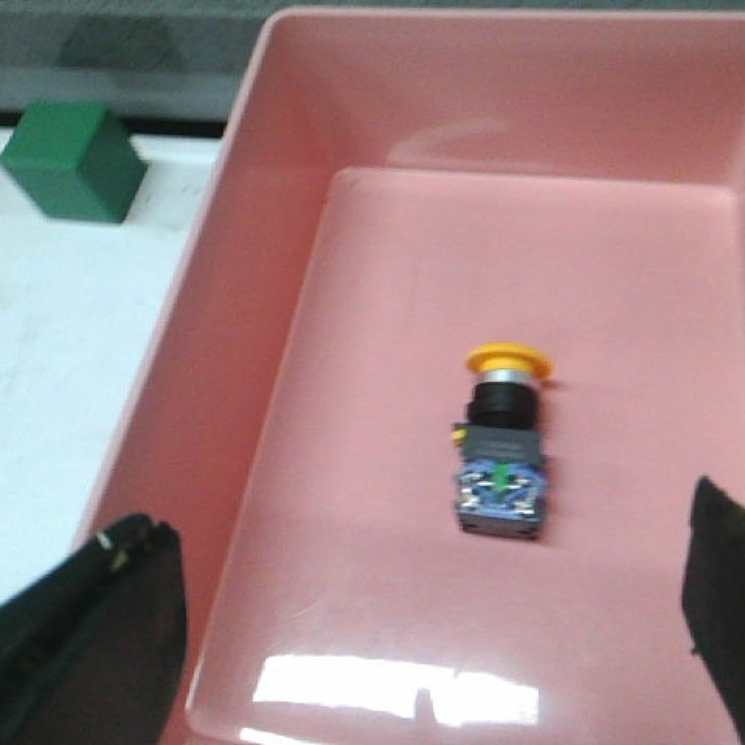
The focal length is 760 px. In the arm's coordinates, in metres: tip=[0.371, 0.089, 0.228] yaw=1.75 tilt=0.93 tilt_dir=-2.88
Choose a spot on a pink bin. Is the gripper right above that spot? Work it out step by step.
Pink bin: pixel (598, 190)
Spot straight below the gripper: (493, 727)
Error right in the image: about 0.074 m
Error up in the image: about 0.258 m
Image right, in the arm's axes = (cos(yaw), sin(yaw)) = (cos(1.75), sin(1.75)) = (-0.178, 0.984)
Image up, in the arm's axes = (-sin(yaw), cos(yaw)) = (-0.984, -0.178)
Move = error right * image right + error up * image up = 0.074 * (-0.178, 0.984) + 0.258 * (-0.984, -0.178) = (-0.267, 0.027) m
Goal = tip + move = (0.371, 0.089) + (-0.267, 0.027) = (0.104, 0.116) m
Distance to move = sqrt((-0.267)^2 + 0.027^2) = 0.268 m
Lined up (within 0.02 m)? 0.268 >= 0.02, so no
